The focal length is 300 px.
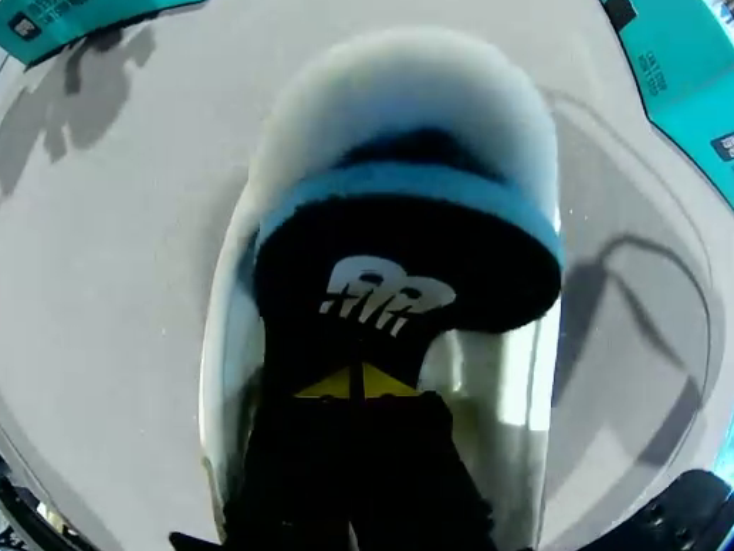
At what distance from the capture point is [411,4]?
0.475ft

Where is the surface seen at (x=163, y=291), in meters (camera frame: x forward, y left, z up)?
(0.136, 0.109, -0.010)

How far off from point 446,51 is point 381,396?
0.19 metres

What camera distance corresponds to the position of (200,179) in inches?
5.42

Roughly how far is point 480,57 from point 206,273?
0.21 metres

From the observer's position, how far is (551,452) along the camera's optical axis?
14.7 centimetres

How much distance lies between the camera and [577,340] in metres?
0.15

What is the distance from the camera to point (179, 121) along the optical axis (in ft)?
0.45

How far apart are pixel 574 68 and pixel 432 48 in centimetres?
12.4

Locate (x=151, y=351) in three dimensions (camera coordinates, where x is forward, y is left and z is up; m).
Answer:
(0.135, 0.121, -0.045)

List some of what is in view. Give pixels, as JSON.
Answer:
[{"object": "black insole", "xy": [379, 293]}]

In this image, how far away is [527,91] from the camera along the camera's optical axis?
147mm

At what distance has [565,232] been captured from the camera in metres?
0.15

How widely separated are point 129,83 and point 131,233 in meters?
0.12

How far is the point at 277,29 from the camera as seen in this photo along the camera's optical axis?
0.14 metres
